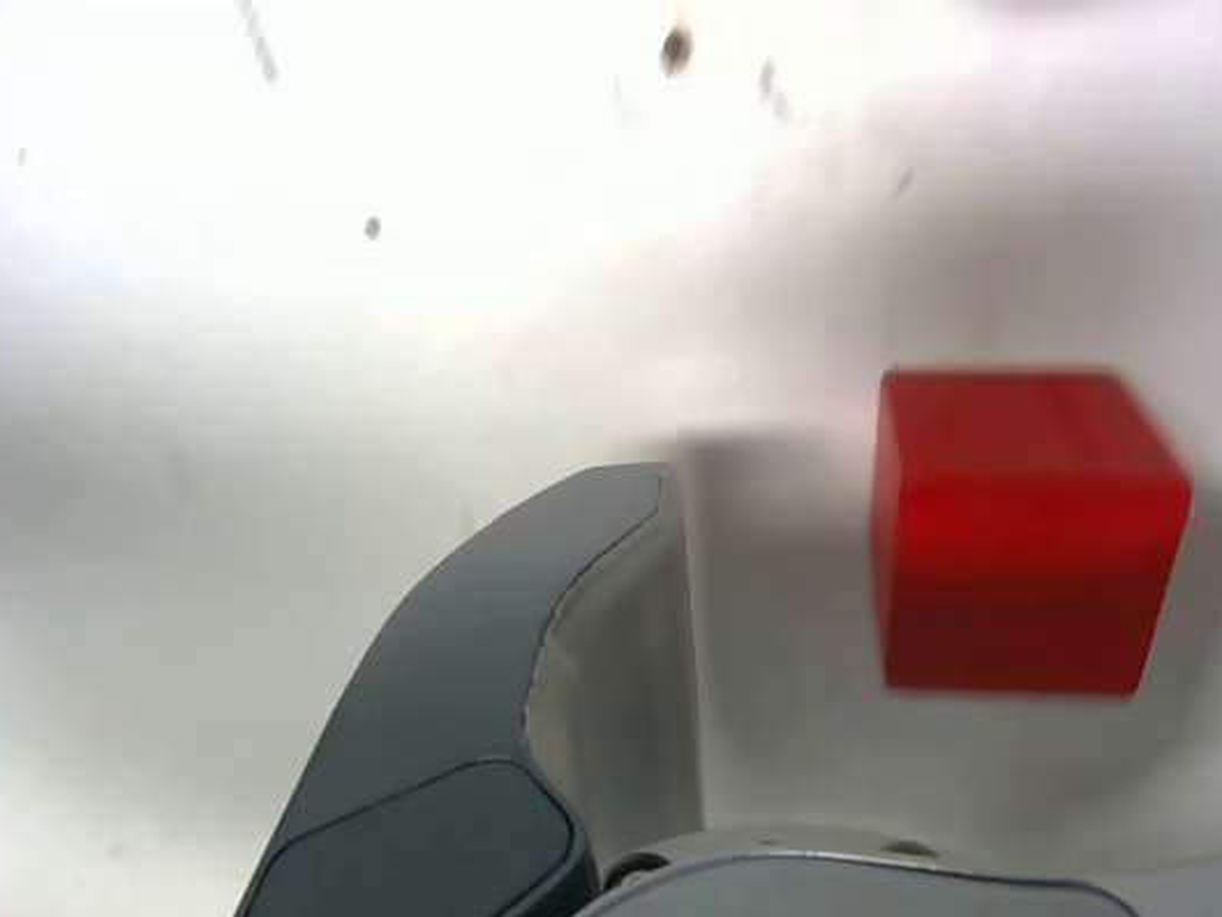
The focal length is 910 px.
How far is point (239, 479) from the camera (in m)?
0.189
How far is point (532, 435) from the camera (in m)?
0.175
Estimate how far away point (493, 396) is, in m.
0.171
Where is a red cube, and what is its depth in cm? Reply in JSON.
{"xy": [1029, 490], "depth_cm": 12.5}
